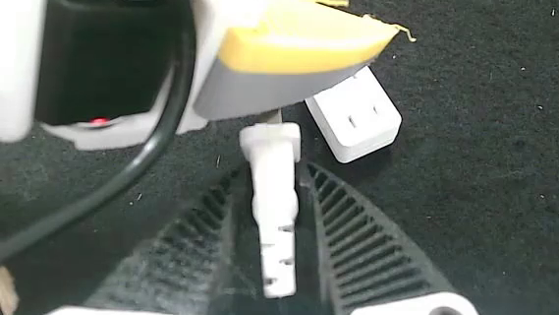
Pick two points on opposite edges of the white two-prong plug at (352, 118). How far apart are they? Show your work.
Actual size ~ 3.3 cm
Opposite edges: (323, 135), (389, 99)
Size in the image = sqrt((389 - 323)**2 + (135 - 99)**2) = 75 px
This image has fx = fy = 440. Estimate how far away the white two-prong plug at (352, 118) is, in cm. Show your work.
Depth = focal length * actual size / size in the image = 440 * 3.3 / 75 = 19.4 cm
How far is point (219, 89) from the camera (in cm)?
9.6
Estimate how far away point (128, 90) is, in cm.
8.9
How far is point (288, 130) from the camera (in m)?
0.119
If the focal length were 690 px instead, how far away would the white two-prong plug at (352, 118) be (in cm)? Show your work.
Depth = focal length * actual size / size in the image = 690 * 3.3 / 75 = 30.4 cm
